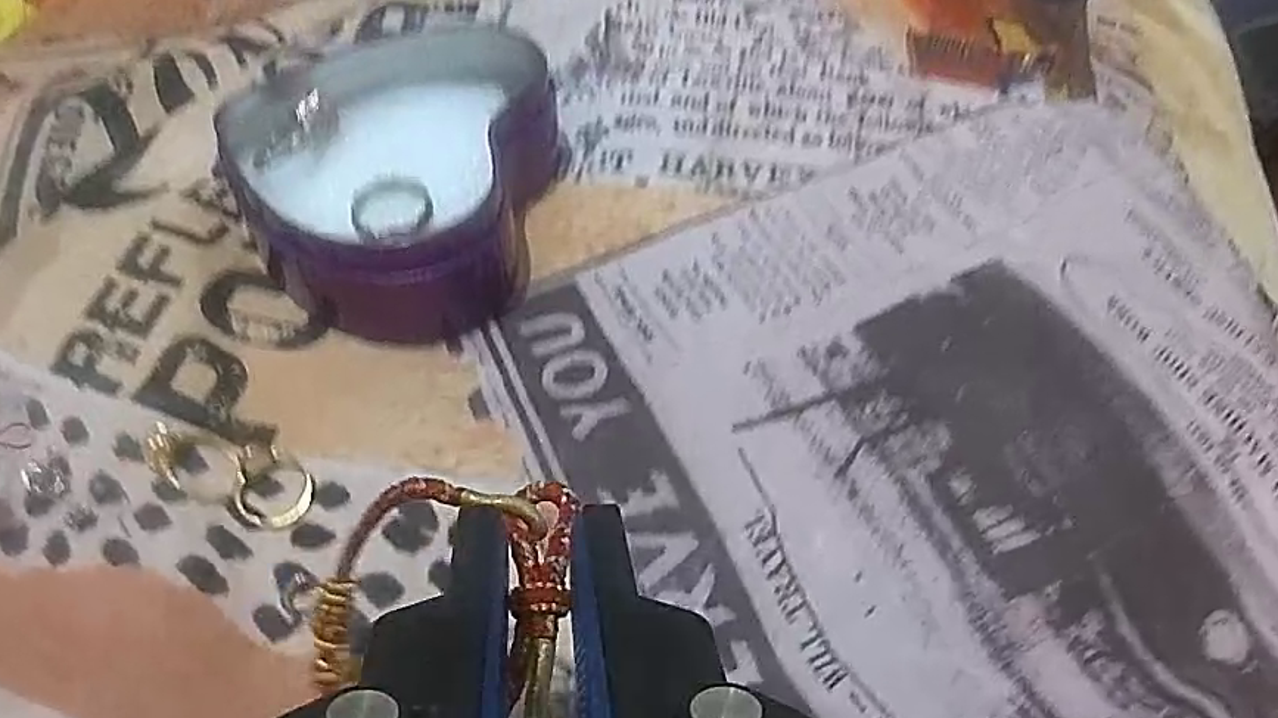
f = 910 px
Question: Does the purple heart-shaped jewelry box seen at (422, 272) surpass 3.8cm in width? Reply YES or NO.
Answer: YES

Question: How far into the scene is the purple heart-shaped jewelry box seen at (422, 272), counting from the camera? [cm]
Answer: I'd estimate 22.0cm.

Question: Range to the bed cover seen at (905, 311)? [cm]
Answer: Estimated at 21.8cm.

